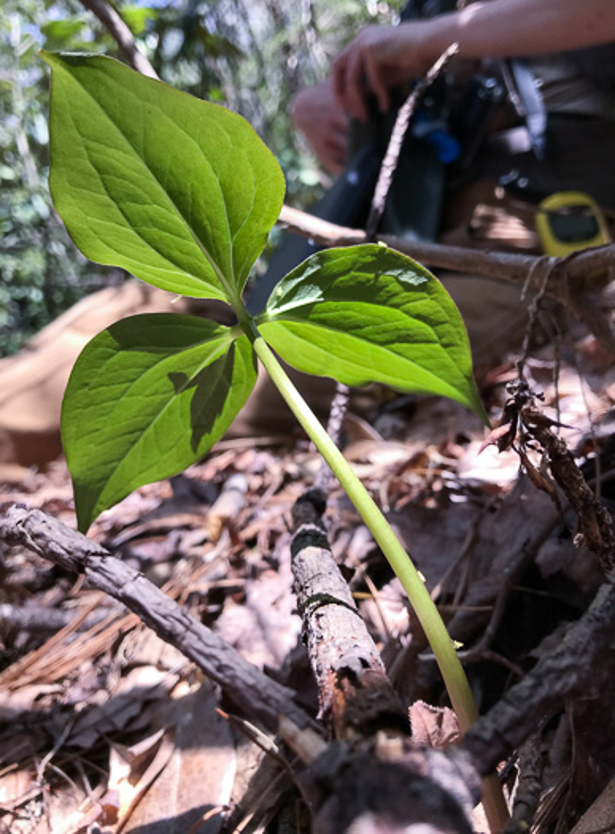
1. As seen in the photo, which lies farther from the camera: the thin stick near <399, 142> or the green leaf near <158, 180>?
thin stick
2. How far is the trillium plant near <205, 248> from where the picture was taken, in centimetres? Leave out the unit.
21.7
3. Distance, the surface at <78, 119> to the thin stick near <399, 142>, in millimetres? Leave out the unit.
145
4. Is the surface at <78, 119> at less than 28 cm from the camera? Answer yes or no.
yes
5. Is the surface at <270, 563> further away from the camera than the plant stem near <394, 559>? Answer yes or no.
yes
